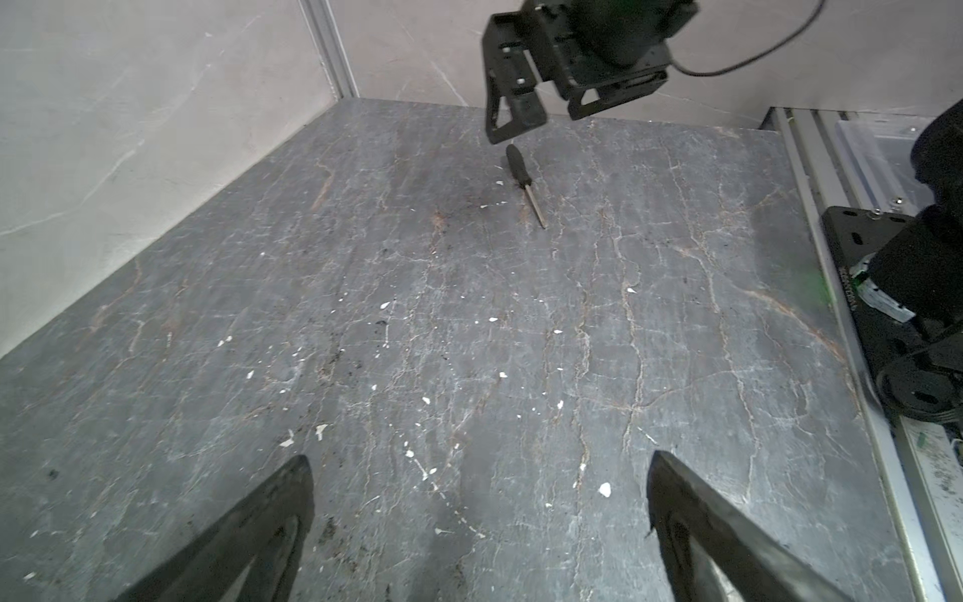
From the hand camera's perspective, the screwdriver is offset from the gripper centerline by 26 millimetres up.
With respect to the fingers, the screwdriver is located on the right.
